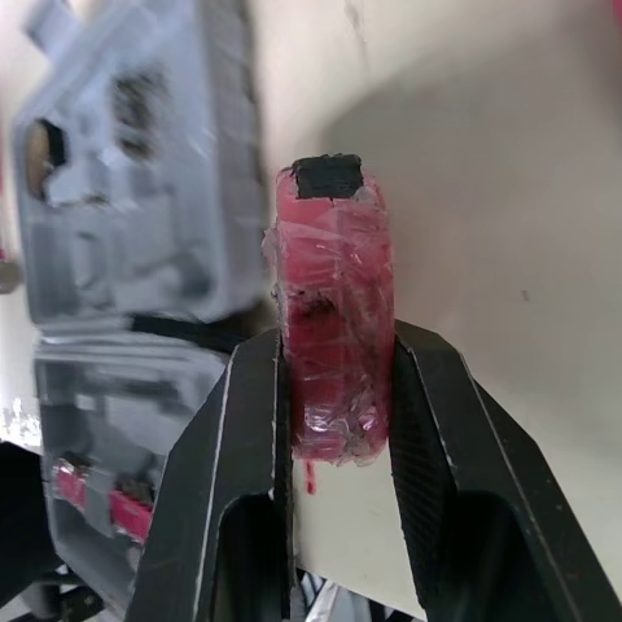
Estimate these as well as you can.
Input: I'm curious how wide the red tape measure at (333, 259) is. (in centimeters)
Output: 1.8 cm
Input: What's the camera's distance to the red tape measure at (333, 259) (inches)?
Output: 3.0 in
